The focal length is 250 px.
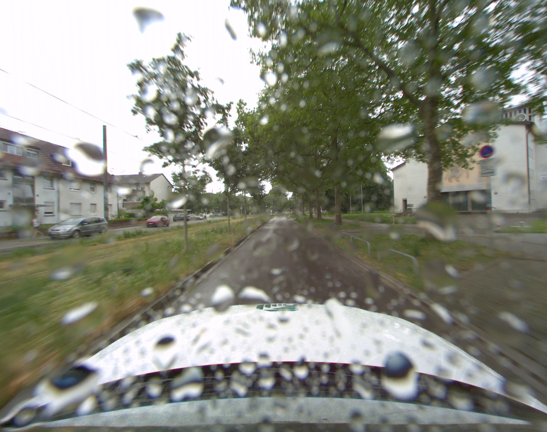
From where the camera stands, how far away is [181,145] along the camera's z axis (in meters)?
7.03

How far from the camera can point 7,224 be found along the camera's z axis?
22764mm

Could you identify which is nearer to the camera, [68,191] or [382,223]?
[382,223]

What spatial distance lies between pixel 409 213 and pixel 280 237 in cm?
2017

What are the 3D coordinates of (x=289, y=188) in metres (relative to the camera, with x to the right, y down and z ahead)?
(2.55, -4.30, 39.40)

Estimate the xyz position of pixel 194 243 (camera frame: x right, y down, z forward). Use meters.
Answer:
(-2.68, 0.90, 8.57)

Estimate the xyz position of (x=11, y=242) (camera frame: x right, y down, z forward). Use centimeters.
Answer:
(-1683, 170, 1627)

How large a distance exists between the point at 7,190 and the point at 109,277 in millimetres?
29249

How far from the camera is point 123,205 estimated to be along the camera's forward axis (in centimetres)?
5736

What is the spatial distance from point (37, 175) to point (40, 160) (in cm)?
229

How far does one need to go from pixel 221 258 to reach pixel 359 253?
14.8 ft

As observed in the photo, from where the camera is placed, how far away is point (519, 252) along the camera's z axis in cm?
781

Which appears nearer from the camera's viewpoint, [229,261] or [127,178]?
[229,261]

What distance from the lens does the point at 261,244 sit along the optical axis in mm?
11466

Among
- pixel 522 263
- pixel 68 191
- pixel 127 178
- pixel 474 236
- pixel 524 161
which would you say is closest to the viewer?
pixel 522 263

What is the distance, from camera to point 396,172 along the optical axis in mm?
54868

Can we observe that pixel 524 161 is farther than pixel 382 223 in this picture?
Yes

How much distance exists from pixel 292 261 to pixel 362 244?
12.4ft

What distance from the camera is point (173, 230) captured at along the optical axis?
79.5 ft

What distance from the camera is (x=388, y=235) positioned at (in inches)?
516

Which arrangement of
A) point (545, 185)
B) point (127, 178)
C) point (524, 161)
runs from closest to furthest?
point (524, 161) < point (545, 185) < point (127, 178)

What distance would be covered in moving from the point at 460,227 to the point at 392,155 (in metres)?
9.48

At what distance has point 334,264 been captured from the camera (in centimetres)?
699
